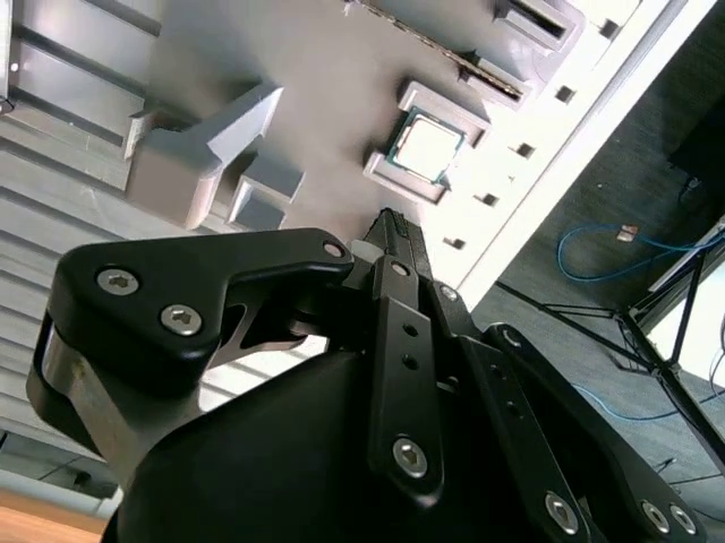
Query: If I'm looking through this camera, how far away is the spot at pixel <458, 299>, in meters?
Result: The spot at pixel <458, 299> sits about 0.132 meters away.
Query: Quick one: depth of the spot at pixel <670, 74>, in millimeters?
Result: Looks like 1026 millimeters.
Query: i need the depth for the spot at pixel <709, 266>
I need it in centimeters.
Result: The camera is 112.9 centimeters from the spot at pixel <709, 266>.
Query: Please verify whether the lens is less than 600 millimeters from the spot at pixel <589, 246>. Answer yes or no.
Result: No
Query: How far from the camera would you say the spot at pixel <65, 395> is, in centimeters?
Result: Close to 8.5 centimeters.
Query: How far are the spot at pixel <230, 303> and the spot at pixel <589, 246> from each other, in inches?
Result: Close to 53.6 inches.
